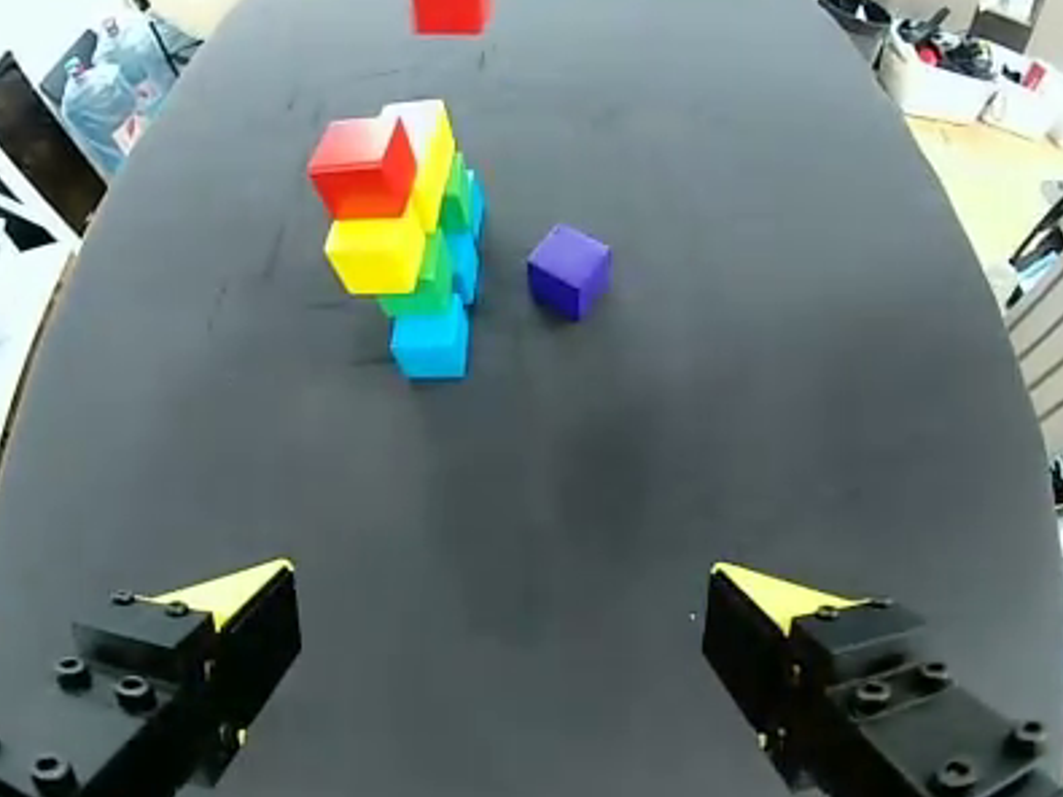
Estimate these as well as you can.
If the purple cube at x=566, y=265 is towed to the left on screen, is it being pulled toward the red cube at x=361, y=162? yes
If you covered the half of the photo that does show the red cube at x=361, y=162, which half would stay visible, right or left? right
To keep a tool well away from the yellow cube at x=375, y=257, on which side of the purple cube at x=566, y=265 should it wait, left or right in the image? right
